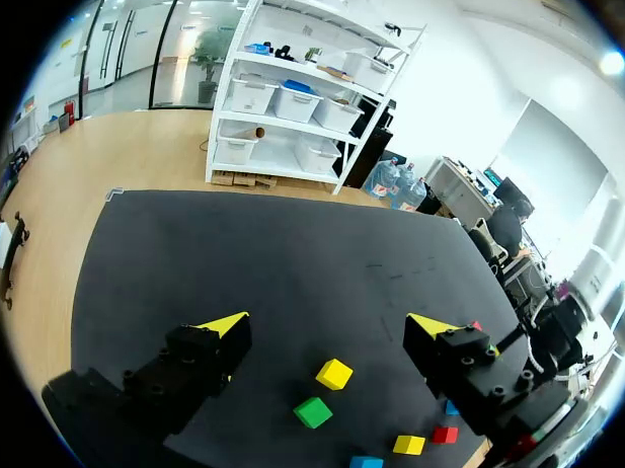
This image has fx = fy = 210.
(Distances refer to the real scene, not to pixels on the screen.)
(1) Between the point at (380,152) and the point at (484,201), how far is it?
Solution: 4.6 feet
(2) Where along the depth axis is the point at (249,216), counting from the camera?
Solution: 1.2 feet
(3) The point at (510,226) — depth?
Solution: 4.2 feet
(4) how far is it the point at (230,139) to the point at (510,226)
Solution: 7.8 feet
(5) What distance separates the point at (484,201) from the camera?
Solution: 6.1 feet
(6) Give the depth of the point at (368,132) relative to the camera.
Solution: 5.0 feet
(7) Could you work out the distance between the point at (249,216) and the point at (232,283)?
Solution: 0.5 feet
